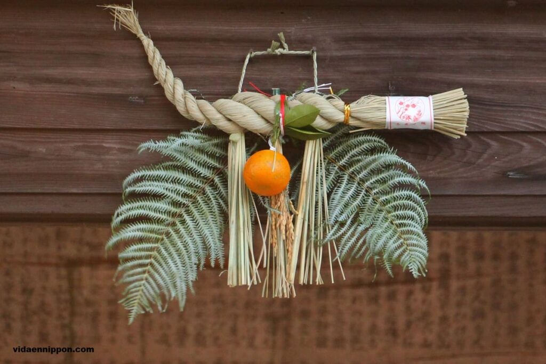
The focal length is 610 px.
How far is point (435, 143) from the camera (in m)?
1.00
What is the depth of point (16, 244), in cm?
110.0
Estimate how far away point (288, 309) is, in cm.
111.5
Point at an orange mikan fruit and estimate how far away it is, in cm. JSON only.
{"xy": [266, 173], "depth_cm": 86.0}
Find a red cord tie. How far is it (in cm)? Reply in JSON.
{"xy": [282, 114], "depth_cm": 90.5}
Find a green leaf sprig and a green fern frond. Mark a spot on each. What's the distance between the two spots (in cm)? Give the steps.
Green leaf sprig: pixel (298, 122), depth ~ 90.3 cm
Green fern frond: pixel (171, 220), depth ~ 92.2 cm
Difference in the image plane ~ 23.9 cm
Depth difference = 92.2 - 90.3 = 1.9 cm
Distance = sqrt(difference in the image plane**2 + depth difference**2) = sqrt(23.9**2 + 1.9**2) = 24.0 cm
